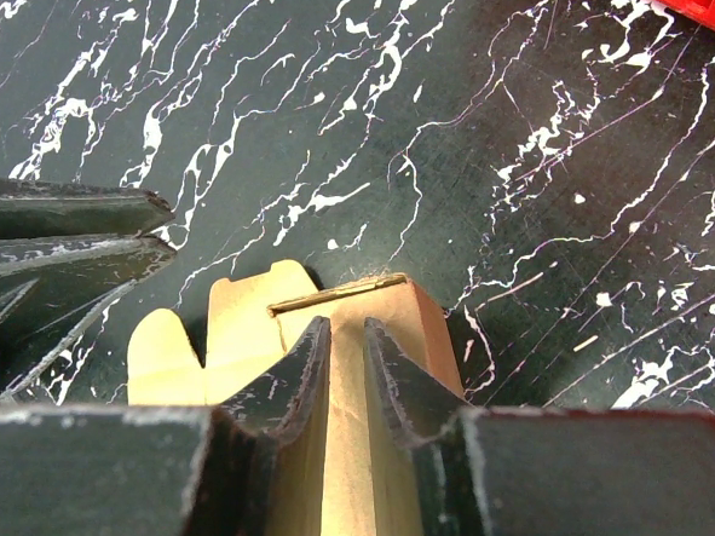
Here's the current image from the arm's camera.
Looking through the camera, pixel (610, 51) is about 23.2 centimetres away.
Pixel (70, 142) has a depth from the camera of 34.1 centimetres.
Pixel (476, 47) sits 25.5 centimetres from the camera.
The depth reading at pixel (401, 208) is 25.2 centimetres.
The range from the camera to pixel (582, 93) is 23.3 centimetres.
